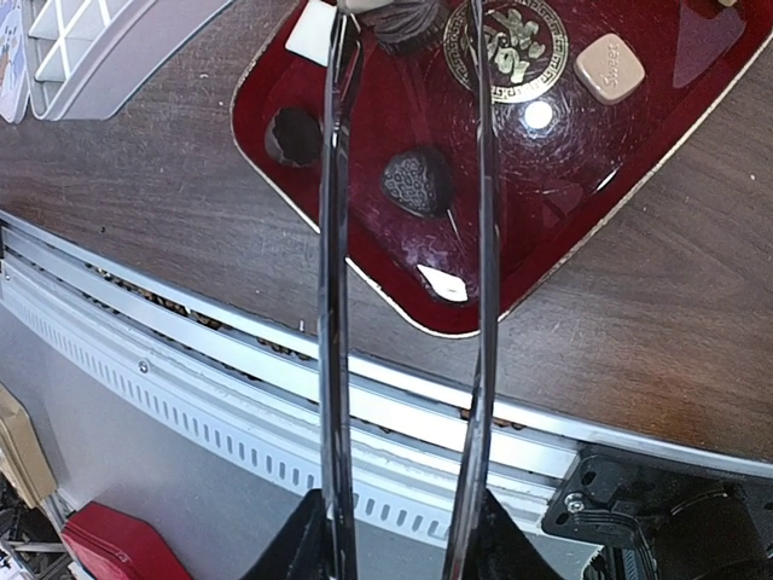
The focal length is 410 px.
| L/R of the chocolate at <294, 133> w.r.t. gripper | Left |
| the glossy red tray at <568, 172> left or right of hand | Right |
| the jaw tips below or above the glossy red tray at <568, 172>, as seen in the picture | Below |
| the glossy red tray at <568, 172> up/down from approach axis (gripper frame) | Up: 7 cm |
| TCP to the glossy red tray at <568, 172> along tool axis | 11 cm |
